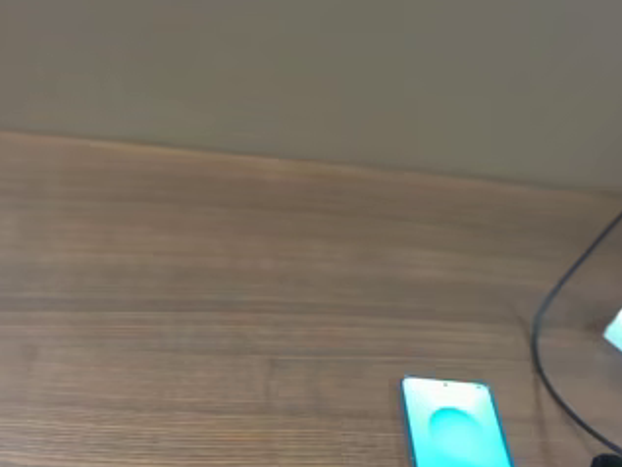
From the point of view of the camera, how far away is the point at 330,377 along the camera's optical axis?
0.468m

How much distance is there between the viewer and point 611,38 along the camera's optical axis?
657 mm

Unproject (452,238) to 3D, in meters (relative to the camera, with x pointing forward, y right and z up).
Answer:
(0.641, 0.139, -0.006)

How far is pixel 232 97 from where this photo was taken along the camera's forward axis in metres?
0.650

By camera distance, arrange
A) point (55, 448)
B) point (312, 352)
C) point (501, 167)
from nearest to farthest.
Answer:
point (55, 448) → point (312, 352) → point (501, 167)

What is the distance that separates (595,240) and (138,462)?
0.526 m

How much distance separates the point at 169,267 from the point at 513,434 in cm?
29.7

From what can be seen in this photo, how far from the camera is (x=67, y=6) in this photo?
57.5 cm

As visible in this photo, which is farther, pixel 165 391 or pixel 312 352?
pixel 312 352

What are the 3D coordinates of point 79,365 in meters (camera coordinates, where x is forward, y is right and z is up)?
(0.431, -0.161, -0.092)

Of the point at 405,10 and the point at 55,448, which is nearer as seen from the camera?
the point at 55,448

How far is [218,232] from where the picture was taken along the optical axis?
1.889 ft

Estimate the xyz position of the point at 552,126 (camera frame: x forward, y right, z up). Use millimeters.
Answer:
(717, 264, 117)

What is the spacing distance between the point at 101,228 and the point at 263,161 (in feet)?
0.662

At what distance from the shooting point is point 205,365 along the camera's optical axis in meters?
0.453

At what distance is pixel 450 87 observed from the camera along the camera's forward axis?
0.672 m

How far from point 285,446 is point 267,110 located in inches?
14.44

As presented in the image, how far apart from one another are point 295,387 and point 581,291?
12.42 inches

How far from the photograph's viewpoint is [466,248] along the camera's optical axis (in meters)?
0.631

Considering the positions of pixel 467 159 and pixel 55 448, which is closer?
pixel 55 448

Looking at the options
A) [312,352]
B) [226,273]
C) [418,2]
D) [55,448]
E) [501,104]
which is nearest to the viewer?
[55,448]

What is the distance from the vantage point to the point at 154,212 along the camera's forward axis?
0.580 metres

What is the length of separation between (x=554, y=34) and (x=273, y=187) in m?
0.316
